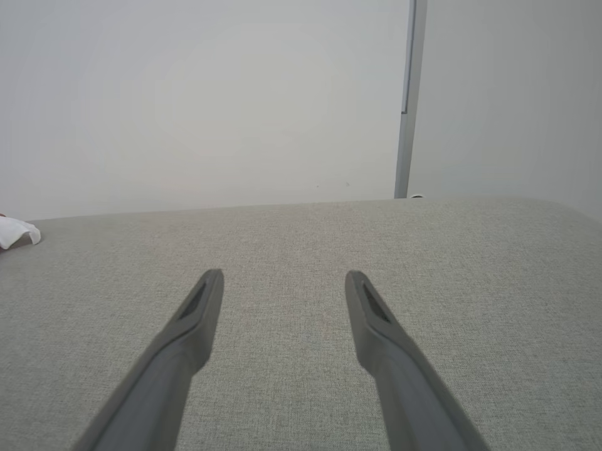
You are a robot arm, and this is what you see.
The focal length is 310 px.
The spot at pixel (134, 49) appears at a camera distance of 55.2 centimetres.
Seen from the camera, the spot at pixel (503, 32) lies at a depth of 56.1 centimetres.
The 3D distance between the spot at pixel (220, 109) and the spot at pixel (503, 32) comes to 53.7 centimetres.
